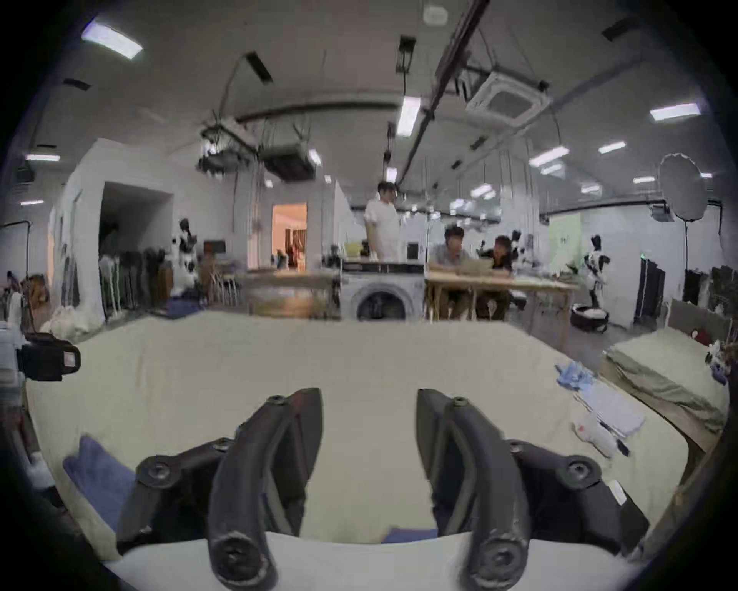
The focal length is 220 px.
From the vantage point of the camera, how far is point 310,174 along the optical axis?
219.69 inches

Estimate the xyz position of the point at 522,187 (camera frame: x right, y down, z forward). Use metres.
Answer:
(4.680, -3.301, 5.047)

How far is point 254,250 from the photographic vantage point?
5809 mm

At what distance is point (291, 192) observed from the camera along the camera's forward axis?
19.324ft

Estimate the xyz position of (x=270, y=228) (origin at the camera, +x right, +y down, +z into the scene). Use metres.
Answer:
(-3.015, -2.039, 6.040)

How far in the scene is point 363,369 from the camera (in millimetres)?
588

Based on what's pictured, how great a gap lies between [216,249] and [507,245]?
5.965 meters

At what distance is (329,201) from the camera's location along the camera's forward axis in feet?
19.824

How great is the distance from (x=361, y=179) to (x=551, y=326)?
8746 millimetres

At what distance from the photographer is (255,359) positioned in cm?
59.0

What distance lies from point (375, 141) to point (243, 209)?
5.244 meters

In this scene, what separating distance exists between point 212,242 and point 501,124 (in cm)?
878.7

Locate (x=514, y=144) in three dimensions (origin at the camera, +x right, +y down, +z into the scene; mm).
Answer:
(4588, -4760, 4776)

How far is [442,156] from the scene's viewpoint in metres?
7.519

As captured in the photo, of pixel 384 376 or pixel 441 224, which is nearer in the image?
pixel 384 376

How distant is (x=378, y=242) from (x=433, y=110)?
307.4 cm

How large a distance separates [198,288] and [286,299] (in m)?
2.283

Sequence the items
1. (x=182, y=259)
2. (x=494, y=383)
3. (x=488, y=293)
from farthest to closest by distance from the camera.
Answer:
(x=182, y=259), (x=488, y=293), (x=494, y=383)

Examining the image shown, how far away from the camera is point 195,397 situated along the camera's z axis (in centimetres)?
35.8

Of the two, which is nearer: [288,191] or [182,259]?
[182,259]

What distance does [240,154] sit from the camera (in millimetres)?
4349

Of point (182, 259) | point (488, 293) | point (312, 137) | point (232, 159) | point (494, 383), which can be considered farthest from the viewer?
point (312, 137)
